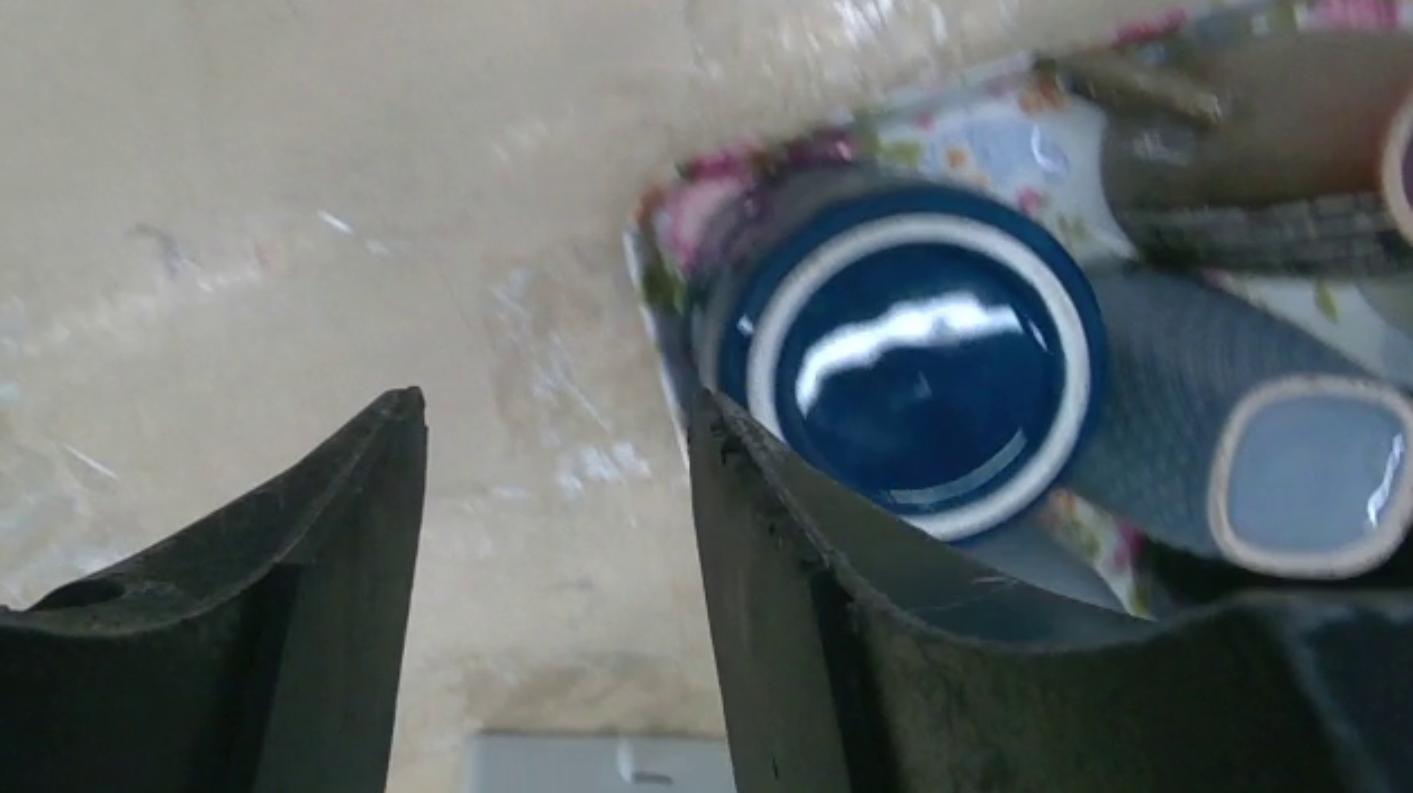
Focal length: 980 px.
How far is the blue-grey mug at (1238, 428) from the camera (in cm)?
21.3
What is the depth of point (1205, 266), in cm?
25.2
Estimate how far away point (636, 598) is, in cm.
30.9
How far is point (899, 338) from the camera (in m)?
0.206
